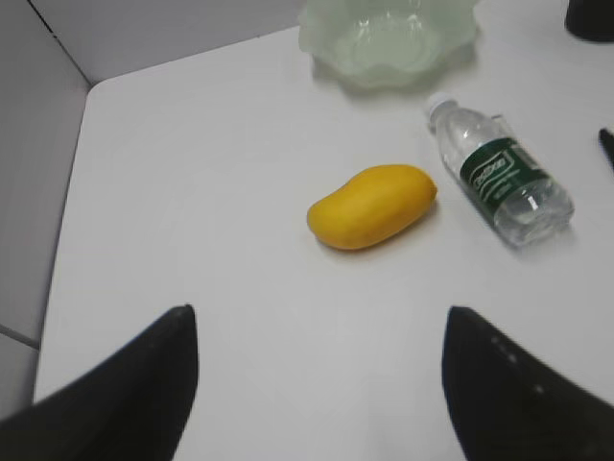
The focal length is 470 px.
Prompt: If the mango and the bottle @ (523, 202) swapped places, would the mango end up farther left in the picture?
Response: no

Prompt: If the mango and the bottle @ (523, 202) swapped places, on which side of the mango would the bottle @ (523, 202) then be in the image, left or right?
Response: left

